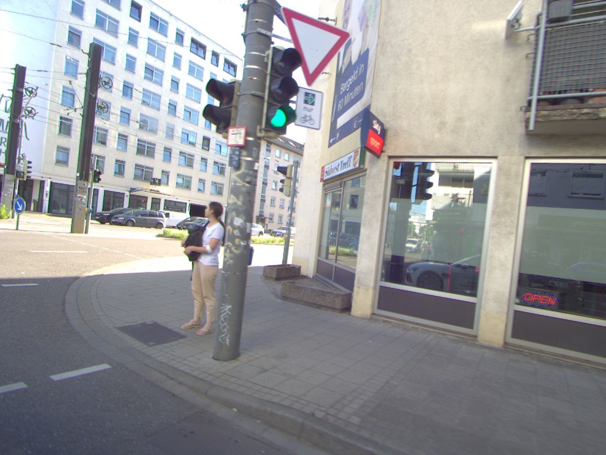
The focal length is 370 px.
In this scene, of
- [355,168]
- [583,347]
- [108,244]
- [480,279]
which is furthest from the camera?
[108,244]

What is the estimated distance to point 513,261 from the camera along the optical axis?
16.4 feet

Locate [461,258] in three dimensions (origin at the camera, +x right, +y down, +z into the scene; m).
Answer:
(2.40, 0.44, 5.52)

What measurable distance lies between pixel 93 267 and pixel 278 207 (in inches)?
2285

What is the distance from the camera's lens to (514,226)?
16.6 ft

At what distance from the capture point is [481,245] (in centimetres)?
535

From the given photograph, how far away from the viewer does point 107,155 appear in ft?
137

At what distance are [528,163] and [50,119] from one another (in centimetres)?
4313

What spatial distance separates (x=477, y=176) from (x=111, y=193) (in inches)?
1864

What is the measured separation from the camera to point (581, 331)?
15.0 feet

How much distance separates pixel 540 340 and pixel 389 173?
3.20m

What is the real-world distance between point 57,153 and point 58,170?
1.53 m

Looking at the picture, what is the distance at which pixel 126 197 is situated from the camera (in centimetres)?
4450

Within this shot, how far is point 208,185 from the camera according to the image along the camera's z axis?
53348 millimetres

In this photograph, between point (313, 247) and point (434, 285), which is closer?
point (434, 285)

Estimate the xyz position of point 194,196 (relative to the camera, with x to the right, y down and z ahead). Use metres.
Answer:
(-14.59, -4.01, 51.52)

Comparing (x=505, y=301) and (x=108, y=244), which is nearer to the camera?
(x=505, y=301)

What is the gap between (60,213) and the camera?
39.0 m

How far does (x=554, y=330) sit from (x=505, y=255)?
111 centimetres

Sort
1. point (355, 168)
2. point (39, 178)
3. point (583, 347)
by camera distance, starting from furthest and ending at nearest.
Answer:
point (39, 178) → point (355, 168) → point (583, 347)

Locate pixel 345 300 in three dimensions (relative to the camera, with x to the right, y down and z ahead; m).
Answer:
(0.75, 1.22, 6.38)

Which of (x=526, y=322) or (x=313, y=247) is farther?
(x=313, y=247)

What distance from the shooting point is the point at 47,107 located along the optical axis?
123ft
